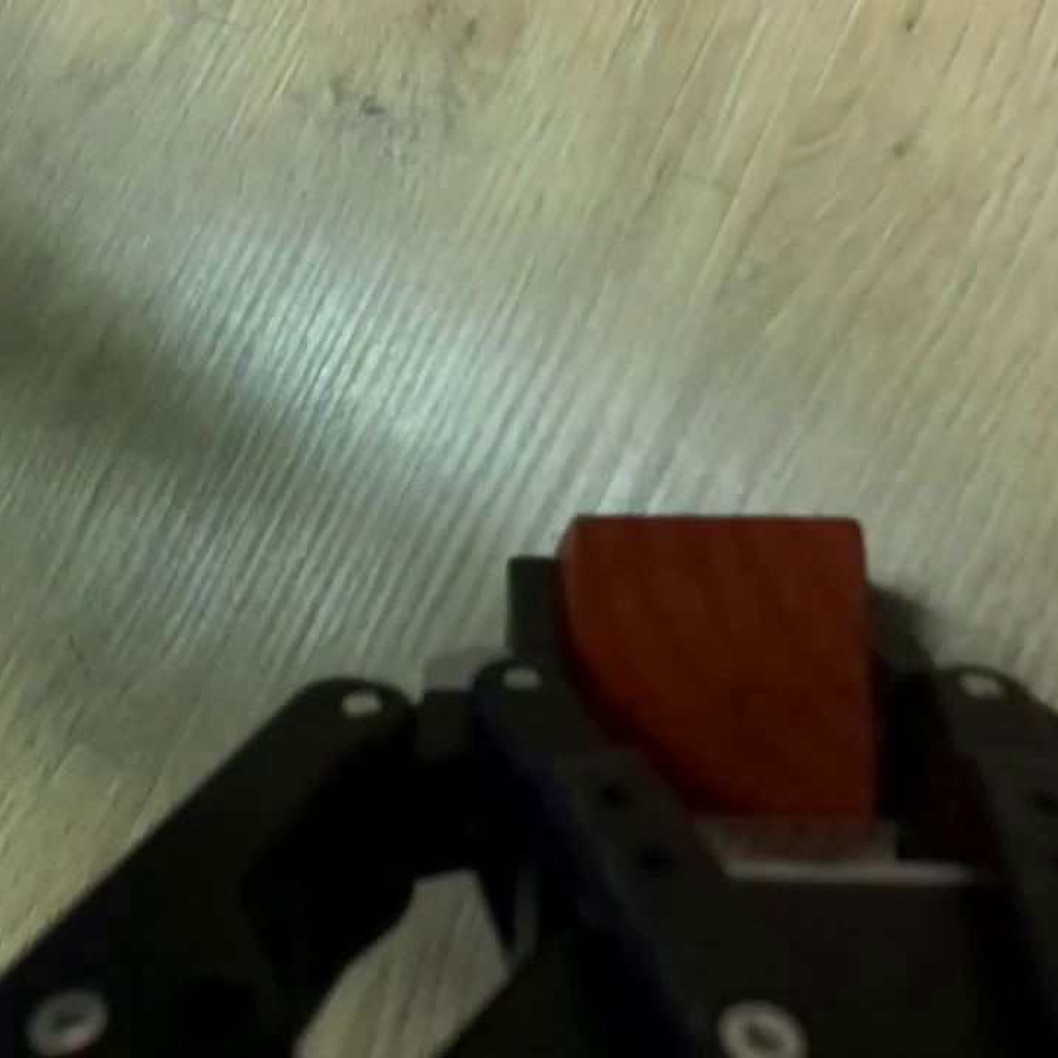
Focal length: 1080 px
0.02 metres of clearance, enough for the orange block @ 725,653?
No.
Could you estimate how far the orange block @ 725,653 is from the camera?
5.6 inches.
